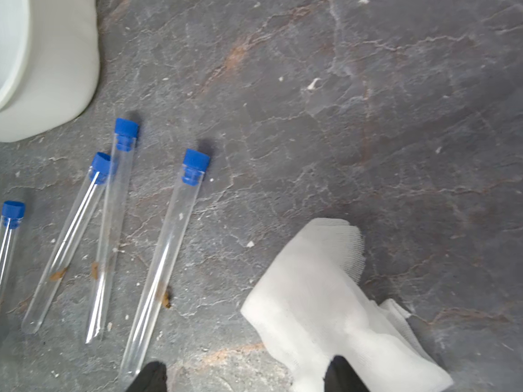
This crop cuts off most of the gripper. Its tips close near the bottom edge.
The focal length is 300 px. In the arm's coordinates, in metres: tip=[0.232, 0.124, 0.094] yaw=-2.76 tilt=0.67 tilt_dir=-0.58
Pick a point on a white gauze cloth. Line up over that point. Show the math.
White gauze cloth: at (313, 317)
Going straight down, the gripper lands at: (295, 329)
Gap right in the picture ≈ 0.009 m
Gap up in the picture ≈ 0.007 m
Picture right, in the arm's axes = (cos(yaw), sin(yaw)) = (cos(-2.76), sin(-2.76)) = (-0.928, -0.372)
Picture up, in the arm's axes = (-sin(yaw), cos(yaw)) = (0.372, -0.928)
Move = gap right × picture right + gap up × picture up = 0.009 × (-0.928, -0.372) + 0.007 × (0.372, -0.928) = (-0.006, -0.010) m
New position = tip + move = (0.232, 0.124) + (-0.006, -0.010) = (0.226, 0.114) m
Distance to move = √((-0.006)² + (-0.010)²) = 0.012 m
Already lined up (within 0.02 m)? 0.012 < 0.02, so yes
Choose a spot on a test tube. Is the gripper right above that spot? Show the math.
Test tube: at (86, 200)
Going straight down, the gripper lands at: (295, 329)
Gap right in the picture ≈ -0.176 m
Gap up in the picture ≈ 0.069 m
Picture right, in the arm's axes = (cos(yaw), sin(yaw)) = (cos(-2.76), sin(-2.76)) = (-0.928, -0.372)
Picture up, in the arm's axes = (-sin(yaw), cos(yaw)) = (0.372, -0.928)
Move = gap right × picture right + gap up × picture up = -0.176 × (-0.928, -0.372) + 0.069 × (0.372, -0.928) = (0.189, 0.001) m
New position = tip + move = (0.232, 0.124) + (0.189, 0.001) = (0.421, 0.125) m
Distance to move = √(0.189² + 0.001²) = 0.189 m
Lined up (within 0.02 m)? 0.189 ≥ 0.02, so no
